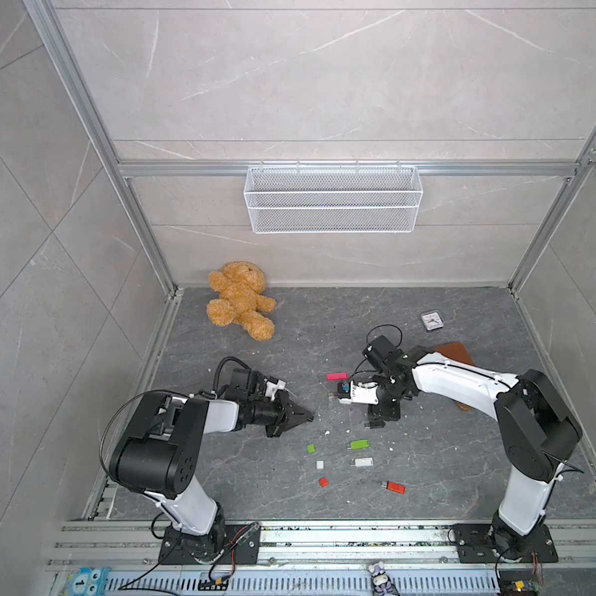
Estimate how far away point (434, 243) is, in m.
1.138
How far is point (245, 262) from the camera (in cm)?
116.8
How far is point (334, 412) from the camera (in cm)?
93.9
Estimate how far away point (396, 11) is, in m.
0.701
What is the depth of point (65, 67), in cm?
75.2
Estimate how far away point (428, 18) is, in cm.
70.8
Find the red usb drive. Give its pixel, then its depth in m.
(396, 487), 0.821 m
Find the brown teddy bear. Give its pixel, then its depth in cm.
(240, 285), 111.3 cm
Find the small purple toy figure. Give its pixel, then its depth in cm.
(381, 584), 68.3 cm
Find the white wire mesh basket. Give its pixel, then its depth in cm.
(271, 205), 95.4 cm
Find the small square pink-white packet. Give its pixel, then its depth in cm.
(432, 320), 111.2 cm
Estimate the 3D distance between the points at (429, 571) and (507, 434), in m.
0.411
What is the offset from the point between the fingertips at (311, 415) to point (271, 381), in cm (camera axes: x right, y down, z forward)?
-10.2, -8.2, 2.2
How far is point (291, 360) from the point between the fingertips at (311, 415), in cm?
20.2
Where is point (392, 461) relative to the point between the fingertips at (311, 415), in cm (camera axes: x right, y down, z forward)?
19.4, 10.0, -3.4
